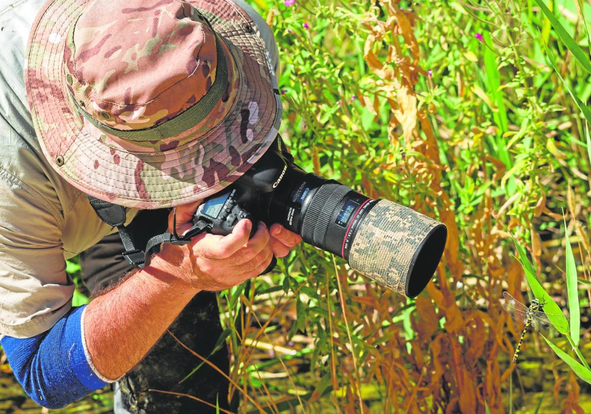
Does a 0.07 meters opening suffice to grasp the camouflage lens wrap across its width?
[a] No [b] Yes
[a] No

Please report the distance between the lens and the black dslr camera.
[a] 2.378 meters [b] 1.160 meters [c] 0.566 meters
[b] 1.160 meters

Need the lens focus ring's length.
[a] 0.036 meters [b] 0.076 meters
[b] 0.076 meters

